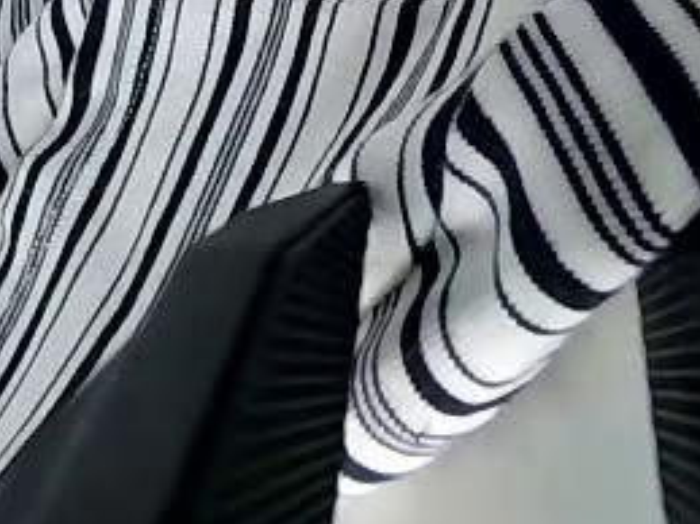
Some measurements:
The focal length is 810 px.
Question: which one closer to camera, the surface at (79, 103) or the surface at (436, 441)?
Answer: the surface at (436, 441)

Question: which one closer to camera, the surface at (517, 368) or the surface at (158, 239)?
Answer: the surface at (517, 368)

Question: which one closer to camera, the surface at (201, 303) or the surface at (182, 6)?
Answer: the surface at (201, 303)

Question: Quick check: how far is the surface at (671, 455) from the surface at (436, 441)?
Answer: 3.8 centimetres

